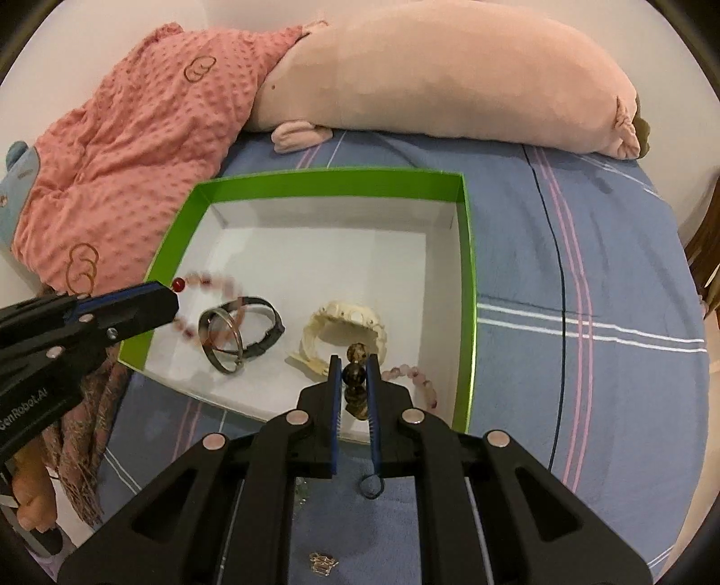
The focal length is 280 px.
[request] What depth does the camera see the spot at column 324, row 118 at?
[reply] I'd say 33.7 cm.
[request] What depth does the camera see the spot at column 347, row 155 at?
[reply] I'd say 34.6 cm.
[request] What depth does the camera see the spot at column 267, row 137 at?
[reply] I'd say 40.4 cm.
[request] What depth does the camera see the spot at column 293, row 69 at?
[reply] I'd say 30.3 cm.
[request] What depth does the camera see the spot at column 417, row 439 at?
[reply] I'd say 7.1 cm.
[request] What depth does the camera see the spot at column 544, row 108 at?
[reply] I'd say 22.9 cm.
